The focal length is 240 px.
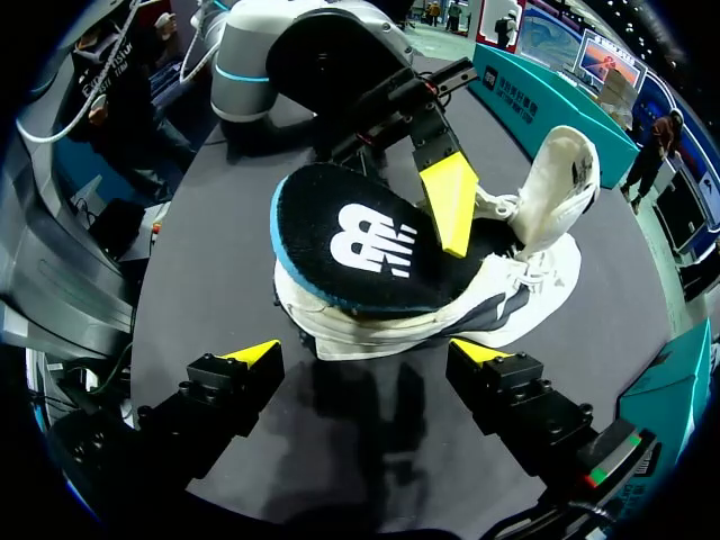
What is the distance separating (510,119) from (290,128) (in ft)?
1.353

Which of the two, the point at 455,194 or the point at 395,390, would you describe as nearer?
the point at 455,194

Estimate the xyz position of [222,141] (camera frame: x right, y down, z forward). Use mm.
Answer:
(-269, -222, 353)

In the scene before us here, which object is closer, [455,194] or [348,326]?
[455,194]

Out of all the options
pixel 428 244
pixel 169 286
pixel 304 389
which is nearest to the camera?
pixel 428 244

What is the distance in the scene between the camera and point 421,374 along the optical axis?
18.1cm

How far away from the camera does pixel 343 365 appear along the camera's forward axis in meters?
0.186

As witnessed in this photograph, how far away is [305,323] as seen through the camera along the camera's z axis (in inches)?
4.92

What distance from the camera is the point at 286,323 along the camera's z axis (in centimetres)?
20.3

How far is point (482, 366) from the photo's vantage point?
0.240 ft

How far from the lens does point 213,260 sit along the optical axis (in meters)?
0.233

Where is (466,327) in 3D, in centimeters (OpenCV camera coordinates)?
(6.7, 4.5, 14.2)

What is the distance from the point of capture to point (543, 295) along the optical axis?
157 millimetres

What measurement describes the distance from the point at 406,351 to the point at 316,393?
0.277ft

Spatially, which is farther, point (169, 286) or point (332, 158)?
point (169, 286)

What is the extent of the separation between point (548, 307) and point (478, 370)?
0.153 meters

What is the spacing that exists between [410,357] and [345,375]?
5.6cm

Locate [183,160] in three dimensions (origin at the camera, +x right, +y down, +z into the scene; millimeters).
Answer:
(-947, -516, 905)

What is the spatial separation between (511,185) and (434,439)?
12.99 inches

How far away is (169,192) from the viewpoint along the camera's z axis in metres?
0.878

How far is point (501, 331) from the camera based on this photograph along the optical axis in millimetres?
168

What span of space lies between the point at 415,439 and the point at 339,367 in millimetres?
92

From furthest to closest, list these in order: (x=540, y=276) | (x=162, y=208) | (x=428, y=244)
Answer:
1. (x=162, y=208)
2. (x=540, y=276)
3. (x=428, y=244)
